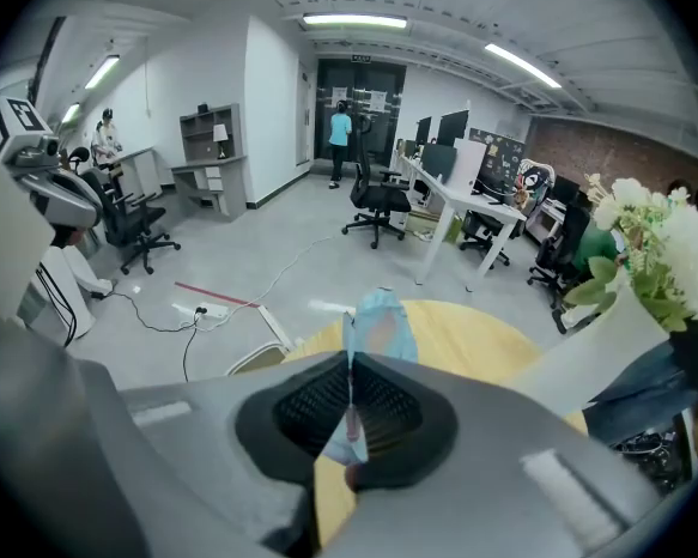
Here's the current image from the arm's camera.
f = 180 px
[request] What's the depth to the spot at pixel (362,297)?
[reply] 128.1 centimetres
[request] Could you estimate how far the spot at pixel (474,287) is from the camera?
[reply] 137.3 centimetres
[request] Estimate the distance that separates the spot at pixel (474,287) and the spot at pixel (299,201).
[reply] 239.0 centimetres
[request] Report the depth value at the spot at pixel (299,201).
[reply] 241.1 centimetres
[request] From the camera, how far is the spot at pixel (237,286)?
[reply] 121.9 centimetres
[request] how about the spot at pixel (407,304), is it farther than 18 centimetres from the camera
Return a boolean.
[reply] true
